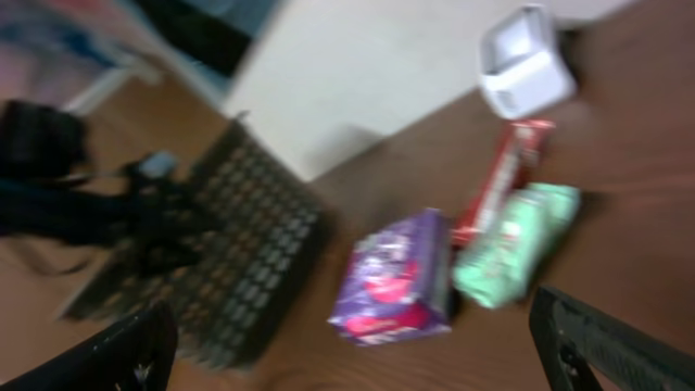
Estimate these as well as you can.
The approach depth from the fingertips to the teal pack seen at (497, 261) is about 16 cm.
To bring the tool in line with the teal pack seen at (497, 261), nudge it right.
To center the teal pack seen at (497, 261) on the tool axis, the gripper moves 12 cm right and 9 cm down.
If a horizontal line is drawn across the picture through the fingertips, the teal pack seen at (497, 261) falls above it.
